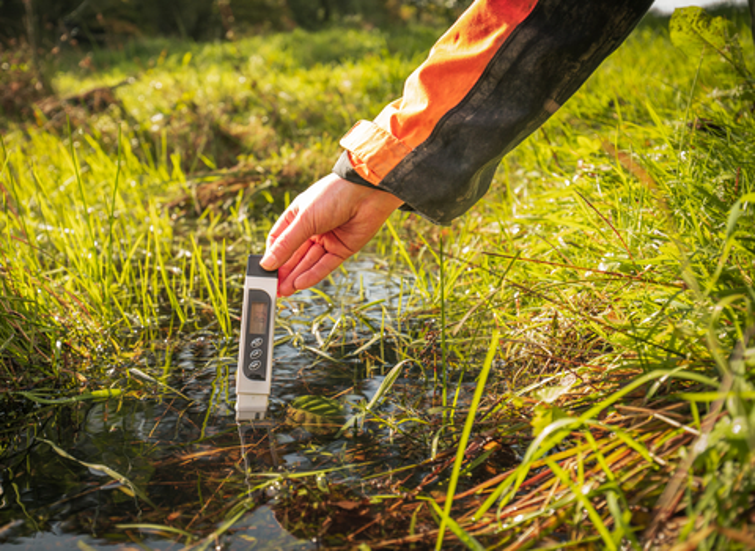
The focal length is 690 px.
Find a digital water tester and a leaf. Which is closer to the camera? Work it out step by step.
Digital water tester: at (255, 340), depth ≈ 68.5 cm
Leaf: at (103, 469), depth ≈ 58.9 cm
Comparison: 58.9 < 68.5
Closer to the camera: leaf
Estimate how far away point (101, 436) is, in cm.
65.0
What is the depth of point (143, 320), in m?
0.857
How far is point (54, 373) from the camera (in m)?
0.720
